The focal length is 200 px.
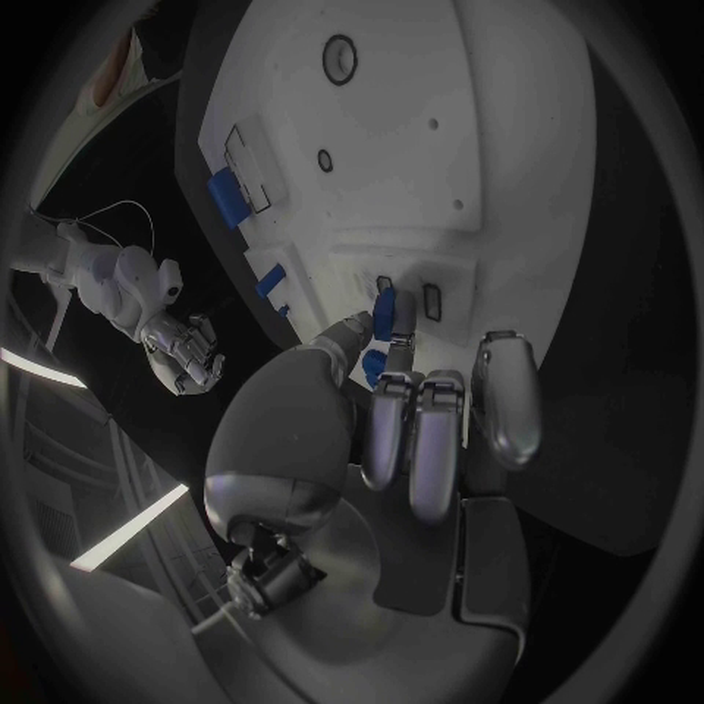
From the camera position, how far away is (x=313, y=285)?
0.756 feet

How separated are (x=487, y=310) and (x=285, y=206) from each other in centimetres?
18.7

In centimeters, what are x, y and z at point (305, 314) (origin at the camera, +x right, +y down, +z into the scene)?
(-7.0, -4.2, 26.9)

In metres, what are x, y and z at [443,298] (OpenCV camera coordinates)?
(0.054, -0.027, 0.113)

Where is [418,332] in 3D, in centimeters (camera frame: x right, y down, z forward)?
(5.3, -1.4, 16.2)

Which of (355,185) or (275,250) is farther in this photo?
(275,250)

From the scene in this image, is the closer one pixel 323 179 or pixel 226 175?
pixel 323 179

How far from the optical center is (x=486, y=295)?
10.0 centimetres

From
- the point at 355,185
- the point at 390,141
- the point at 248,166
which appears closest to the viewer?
the point at 390,141

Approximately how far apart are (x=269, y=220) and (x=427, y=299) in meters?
0.193

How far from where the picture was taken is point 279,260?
21.6cm

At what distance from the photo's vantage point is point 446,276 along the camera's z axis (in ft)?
0.337

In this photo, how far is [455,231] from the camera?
91 mm

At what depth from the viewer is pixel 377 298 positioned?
0.145 meters

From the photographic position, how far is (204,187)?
0.281 m

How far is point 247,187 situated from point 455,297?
20.4 centimetres

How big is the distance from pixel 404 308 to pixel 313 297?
5.39 inches

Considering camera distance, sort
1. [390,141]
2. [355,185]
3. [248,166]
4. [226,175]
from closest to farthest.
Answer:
1. [390,141]
2. [355,185]
3. [248,166]
4. [226,175]

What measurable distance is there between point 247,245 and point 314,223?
23.1cm

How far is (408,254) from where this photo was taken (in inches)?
4.49

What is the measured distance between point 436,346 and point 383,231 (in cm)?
8.6

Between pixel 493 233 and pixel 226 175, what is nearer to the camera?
pixel 493 233

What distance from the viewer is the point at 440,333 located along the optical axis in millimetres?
134
